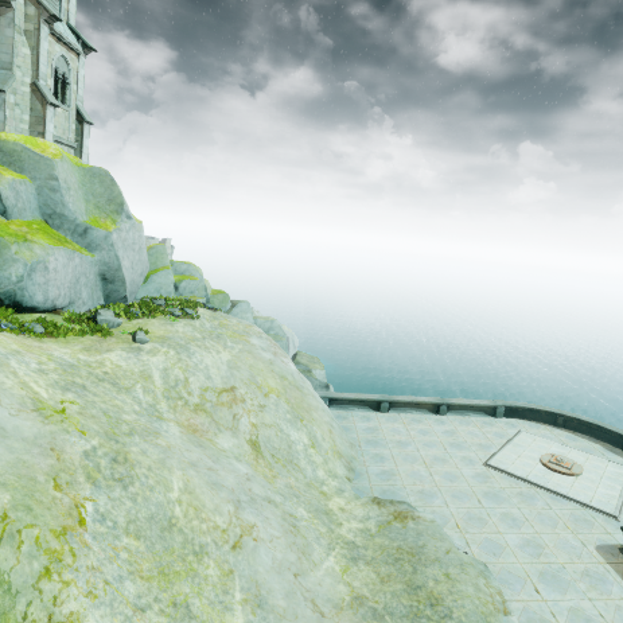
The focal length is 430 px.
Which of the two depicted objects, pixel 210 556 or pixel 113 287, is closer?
pixel 210 556

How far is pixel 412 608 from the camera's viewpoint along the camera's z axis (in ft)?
39.9

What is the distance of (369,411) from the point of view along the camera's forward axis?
26559mm

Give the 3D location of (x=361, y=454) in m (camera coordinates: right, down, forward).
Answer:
(2.56, 6.80, 21.45)

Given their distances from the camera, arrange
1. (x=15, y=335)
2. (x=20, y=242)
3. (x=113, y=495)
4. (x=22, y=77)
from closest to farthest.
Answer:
(x=113, y=495)
(x=15, y=335)
(x=20, y=242)
(x=22, y=77)

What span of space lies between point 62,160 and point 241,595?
19.2 m

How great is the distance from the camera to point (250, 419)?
1794cm

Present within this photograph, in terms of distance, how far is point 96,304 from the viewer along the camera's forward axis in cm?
2176

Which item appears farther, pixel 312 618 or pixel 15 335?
pixel 15 335

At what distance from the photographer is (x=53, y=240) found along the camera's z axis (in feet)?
61.8

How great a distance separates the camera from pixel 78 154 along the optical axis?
29.6m

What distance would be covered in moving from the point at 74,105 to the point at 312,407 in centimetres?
2499

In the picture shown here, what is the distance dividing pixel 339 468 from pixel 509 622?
27.6 ft

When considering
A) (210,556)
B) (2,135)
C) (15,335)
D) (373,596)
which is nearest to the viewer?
(210,556)

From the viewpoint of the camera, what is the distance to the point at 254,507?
535 inches

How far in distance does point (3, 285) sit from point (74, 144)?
16849 millimetres

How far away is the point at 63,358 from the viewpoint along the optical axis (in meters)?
15.1

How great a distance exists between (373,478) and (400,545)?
469cm

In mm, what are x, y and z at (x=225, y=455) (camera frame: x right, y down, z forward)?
(-2756, 4726, 15360)

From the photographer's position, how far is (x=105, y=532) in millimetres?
9975

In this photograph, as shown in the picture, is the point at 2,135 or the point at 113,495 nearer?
the point at 113,495

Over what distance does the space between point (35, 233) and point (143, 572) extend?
14.1 meters

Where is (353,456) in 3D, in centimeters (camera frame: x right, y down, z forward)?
(209, 667, 2070)
